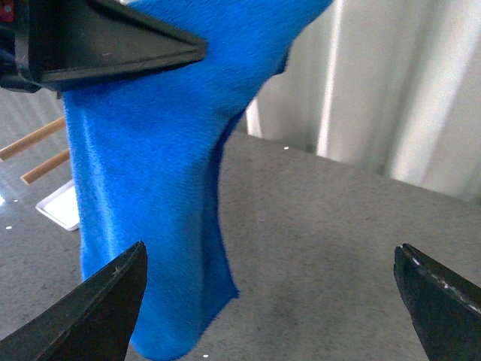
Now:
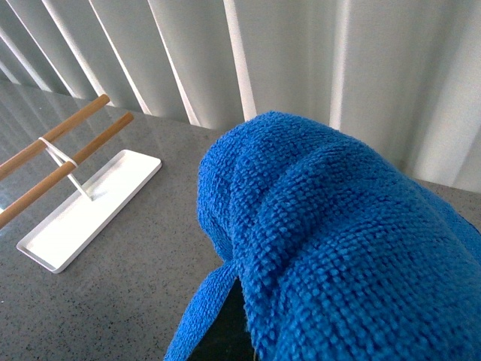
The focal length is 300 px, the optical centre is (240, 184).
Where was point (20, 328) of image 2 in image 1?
[36, 273]
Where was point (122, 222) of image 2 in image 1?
hidden
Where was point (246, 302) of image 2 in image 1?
on the gripper
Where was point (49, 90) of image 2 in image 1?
hidden
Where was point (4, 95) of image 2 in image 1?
hidden
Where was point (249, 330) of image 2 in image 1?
on the gripper
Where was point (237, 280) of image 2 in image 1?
on the gripper
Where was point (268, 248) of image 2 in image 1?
moved
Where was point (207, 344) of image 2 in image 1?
on the gripper
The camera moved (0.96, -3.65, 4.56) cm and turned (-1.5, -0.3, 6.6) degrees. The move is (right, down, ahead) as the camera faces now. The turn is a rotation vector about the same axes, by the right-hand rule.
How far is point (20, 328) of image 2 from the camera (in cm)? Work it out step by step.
Same point in image 1: (36, 273)
Lens distortion: small
With the camera's turn undone = (36, 273) rotated by (1.5, 0.3, -6.6) degrees = (51, 287)
Parallax in y = 287 - 328 = -41 px
Pixels from centre = 287 - 184 = 103 px
Depth = (focal length * move down - pixels from centre * move ahead) / parallax = (300 * (-3.65) - 103 * 4.56) / (-41) = (-1095 - 469.68) / (-41) = -1564.68 / (-41) = 38.2 cm
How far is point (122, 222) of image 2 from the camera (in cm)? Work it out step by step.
Same point in image 1: hidden, so can't triangulate
Depth by eye ≈ 47.7 cm
